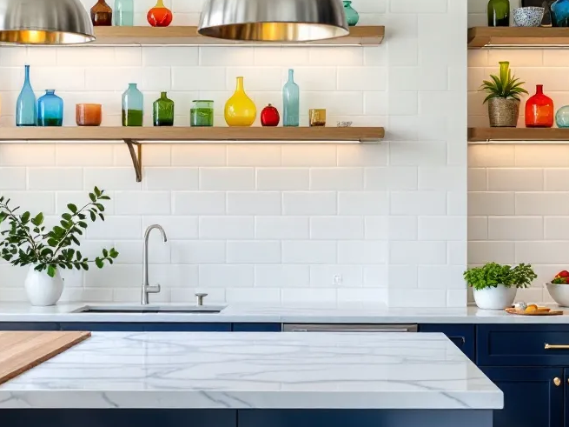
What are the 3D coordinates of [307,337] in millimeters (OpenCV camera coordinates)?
(74, 408, 3146)

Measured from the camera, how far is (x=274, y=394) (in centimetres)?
225

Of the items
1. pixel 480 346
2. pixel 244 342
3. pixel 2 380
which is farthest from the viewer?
pixel 480 346

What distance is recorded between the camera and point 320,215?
4.93 meters

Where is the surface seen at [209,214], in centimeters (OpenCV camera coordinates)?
(-39, 0, 494)

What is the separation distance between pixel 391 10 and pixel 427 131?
629 millimetres

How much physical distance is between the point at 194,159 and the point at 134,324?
3.22 ft

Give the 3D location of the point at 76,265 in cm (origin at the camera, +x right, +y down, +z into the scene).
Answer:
(-103, 26, 472)

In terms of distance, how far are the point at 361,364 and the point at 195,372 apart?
1.52 feet

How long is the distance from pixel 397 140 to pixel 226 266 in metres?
1.09

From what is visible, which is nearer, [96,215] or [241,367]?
[241,367]

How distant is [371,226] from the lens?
492cm

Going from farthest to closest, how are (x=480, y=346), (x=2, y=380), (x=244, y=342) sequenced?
1. (x=480, y=346)
2. (x=244, y=342)
3. (x=2, y=380)

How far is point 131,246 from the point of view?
494cm

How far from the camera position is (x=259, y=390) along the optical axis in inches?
88.8

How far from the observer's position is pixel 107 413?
2304mm

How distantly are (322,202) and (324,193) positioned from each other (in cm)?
5

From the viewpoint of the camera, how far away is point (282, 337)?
10.3 feet

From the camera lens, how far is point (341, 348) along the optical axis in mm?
2906

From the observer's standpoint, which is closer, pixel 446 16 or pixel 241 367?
pixel 241 367

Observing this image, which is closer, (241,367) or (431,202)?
(241,367)

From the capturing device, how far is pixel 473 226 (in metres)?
4.97

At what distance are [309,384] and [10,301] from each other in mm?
2992
